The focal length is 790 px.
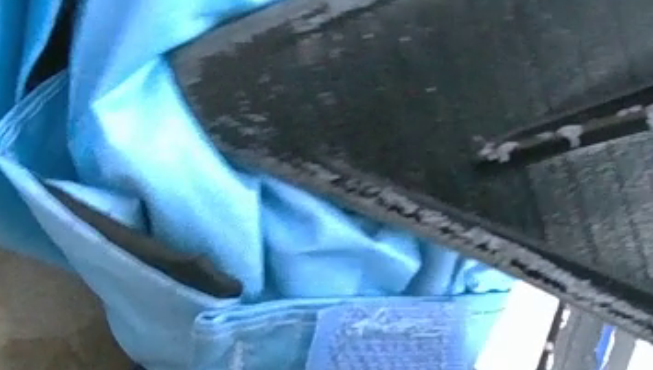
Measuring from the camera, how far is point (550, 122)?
3.19 inches

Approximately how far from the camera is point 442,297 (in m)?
0.10

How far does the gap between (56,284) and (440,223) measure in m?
0.07

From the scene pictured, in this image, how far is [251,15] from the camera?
8.5 centimetres

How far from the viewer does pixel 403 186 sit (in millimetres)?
87

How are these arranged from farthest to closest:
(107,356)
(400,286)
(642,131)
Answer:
(107,356) → (400,286) → (642,131)

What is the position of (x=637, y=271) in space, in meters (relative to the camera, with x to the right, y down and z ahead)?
(0.034, 0.009, 0.084)

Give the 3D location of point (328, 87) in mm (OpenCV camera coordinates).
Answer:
(0, -10, 85)

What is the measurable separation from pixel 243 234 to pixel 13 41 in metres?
0.04

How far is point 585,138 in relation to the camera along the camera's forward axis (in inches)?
3.15

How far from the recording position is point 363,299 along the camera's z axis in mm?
94

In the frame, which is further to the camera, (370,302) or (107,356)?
(107,356)

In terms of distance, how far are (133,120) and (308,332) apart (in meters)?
0.03

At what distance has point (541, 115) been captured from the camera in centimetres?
8.1

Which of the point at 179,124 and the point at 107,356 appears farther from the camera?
the point at 107,356

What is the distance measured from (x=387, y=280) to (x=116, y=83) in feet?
0.13

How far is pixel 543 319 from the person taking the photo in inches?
12.10

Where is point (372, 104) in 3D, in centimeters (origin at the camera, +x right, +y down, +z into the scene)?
(0.5, -0.9, 8.5)

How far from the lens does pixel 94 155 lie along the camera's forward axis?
92mm

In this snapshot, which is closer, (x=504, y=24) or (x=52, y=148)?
(x=504, y=24)

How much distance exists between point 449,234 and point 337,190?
13 mm

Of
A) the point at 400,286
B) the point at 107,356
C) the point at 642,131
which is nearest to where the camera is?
the point at 642,131

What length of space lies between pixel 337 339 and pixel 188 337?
18 millimetres
